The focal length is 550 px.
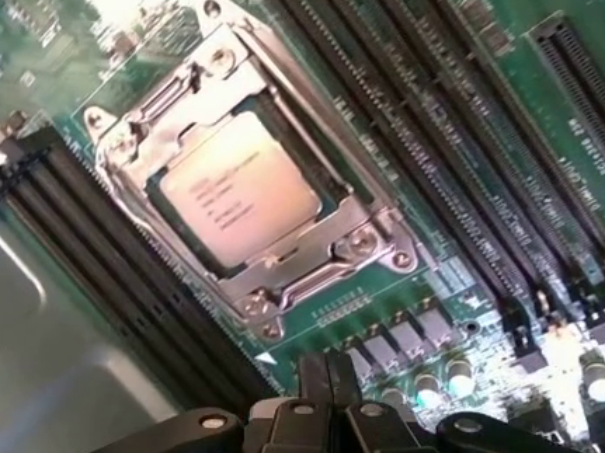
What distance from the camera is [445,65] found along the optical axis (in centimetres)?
14.8

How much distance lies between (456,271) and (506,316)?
0.020 meters

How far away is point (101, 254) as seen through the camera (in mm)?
203

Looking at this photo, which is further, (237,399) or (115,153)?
(237,399)

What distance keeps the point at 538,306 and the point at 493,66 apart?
7.1 cm

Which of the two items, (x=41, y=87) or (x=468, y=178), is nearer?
(x=468, y=178)

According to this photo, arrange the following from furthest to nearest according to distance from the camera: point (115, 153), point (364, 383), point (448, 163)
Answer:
1. point (364, 383)
2. point (115, 153)
3. point (448, 163)

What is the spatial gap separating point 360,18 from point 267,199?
2.34 inches

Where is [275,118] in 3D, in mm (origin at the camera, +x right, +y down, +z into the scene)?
(-8, -32, 164)

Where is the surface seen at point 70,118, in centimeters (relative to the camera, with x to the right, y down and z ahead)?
(-8.0, -3.7, 18.6)

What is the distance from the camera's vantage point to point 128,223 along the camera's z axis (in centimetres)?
19.6

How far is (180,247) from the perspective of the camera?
7.58 inches

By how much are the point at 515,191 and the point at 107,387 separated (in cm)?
16.8

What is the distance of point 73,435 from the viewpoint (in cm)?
19.6

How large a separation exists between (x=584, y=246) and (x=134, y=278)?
15.0cm

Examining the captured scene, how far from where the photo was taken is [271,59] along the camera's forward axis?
0.520 feet

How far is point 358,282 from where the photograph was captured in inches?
7.29

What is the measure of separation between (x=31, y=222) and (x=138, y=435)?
0.133m

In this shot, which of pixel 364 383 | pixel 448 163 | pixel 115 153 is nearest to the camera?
pixel 448 163

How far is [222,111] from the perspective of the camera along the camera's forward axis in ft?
0.539

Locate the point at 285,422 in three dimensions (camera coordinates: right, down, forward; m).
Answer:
(-0.003, 0.037, 0.105)

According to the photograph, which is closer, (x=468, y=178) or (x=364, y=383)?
(x=468, y=178)

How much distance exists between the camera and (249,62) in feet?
0.516
